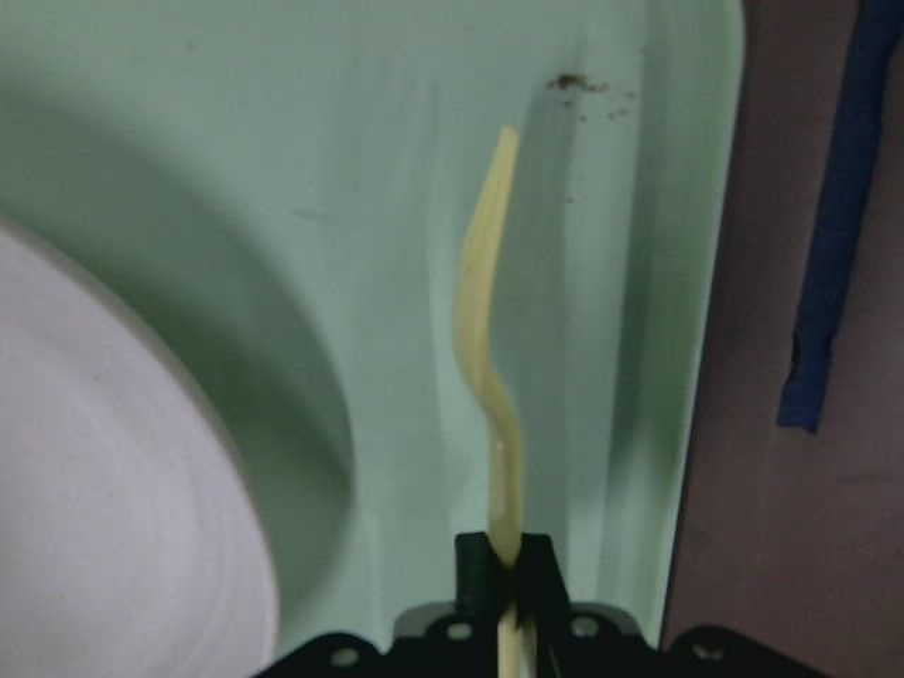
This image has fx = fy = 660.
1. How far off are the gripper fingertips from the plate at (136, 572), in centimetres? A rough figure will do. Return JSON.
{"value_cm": 10}
